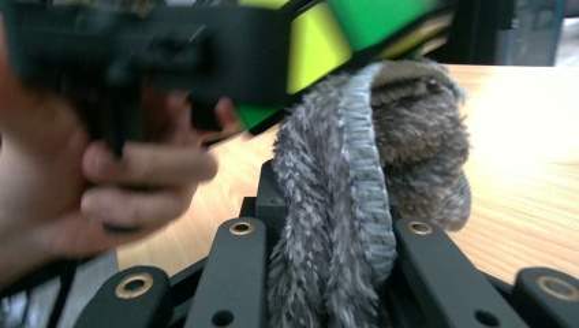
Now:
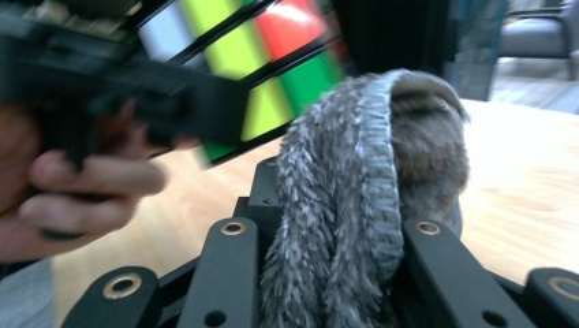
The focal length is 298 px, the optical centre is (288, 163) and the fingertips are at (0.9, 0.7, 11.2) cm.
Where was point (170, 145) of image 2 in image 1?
[218, 127]
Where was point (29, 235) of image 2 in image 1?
[93, 230]
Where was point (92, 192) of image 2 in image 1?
[144, 183]
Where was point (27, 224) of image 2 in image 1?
[91, 219]
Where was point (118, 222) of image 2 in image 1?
[173, 214]
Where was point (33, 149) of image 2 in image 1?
[82, 141]
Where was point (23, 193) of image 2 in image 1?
[81, 186]
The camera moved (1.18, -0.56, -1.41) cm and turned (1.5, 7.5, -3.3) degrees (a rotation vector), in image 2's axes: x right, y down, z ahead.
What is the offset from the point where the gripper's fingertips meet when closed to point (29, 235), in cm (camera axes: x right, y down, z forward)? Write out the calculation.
In image 1: (93, 230)
Lens distortion: small
With the camera's turn undone = (93, 230) rotated by (-1.5, -7.5, 3.3) degrees = (26, 232)
Disparity in x = 26 - 29 = -3 px, too small to triangulate
Depth ~ 14.2 cm
Right of the camera ~ -12.5 cm
Down from the camera ~ 3.5 cm
Offset = (right, down, depth) - fingertips = (-12.5, 3.5, 14.2) - (0.9, 0.7, 11.2) = (-13.4, 2.8, 3.0) cm
If I closed now, would that point be between the fingertips? no
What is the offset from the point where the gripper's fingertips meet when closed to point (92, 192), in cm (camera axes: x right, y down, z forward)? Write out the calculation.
In image 1: (144, 183)
Lens distortion: small
With the camera's turn undone = (144, 183) rotated by (-1.5, -7.5, 3.3) degrees = (91, 183)
Disparity in y = 183 - 192 = -9 px, too small to triangulate
Depth ~ 14.8 cm
Right of the camera ~ -9.9 cm
Down from the camera ~ 1.4 cm
Offset = (right, down, depth) - fingertips = (-9.9, 1.4, 14.8) - (0.9, 0.7, 11.2) = (-10.8, 0.7, 3.6) cm
If I closed now, would that point be between the fingertips? no
